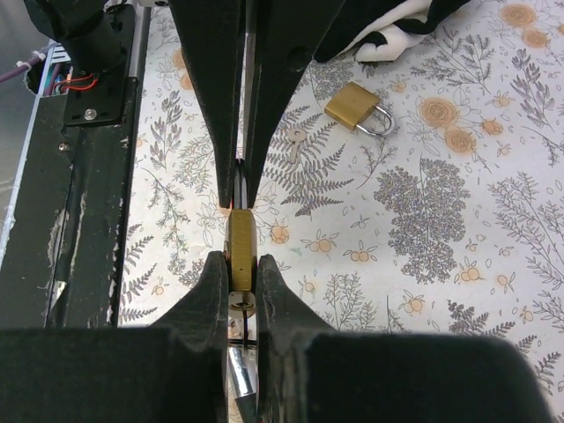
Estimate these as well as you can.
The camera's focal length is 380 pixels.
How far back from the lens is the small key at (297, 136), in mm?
about 414 millimetres

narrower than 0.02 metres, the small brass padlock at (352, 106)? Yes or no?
no

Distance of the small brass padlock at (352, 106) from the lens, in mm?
about 405 millimetres

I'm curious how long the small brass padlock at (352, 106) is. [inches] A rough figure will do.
about 3 inches

